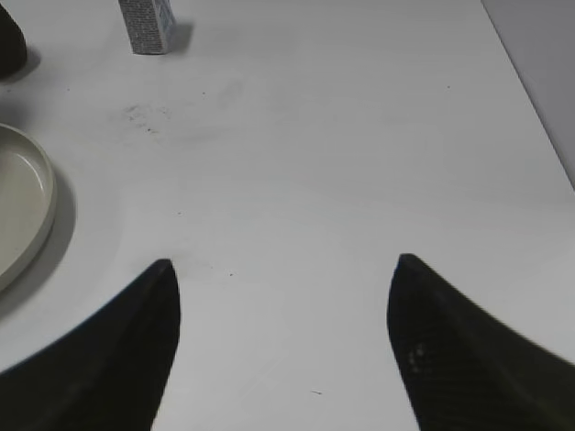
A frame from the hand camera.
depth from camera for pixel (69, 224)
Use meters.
0.420 meters
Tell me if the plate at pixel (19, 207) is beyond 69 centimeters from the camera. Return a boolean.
false
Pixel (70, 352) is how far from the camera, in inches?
3.0 inches
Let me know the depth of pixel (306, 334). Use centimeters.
34.8 centimeters
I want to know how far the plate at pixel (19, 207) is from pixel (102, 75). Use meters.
0.209 meters
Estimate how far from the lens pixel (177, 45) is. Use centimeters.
58.4 centimeters
